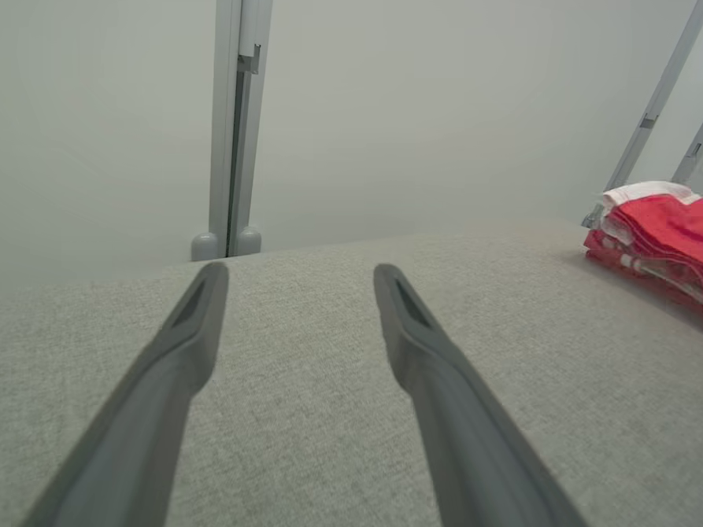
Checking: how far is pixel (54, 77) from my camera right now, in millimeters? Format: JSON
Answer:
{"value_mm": 360}
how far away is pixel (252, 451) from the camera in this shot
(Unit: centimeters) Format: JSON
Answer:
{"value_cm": 15.4}
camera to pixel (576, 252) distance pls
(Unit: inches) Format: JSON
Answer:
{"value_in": 16.8}
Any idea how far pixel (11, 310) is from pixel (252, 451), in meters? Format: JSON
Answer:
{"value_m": 0.174}
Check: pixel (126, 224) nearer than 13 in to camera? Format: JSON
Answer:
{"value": false}
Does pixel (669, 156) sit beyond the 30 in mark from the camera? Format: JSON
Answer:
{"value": true}
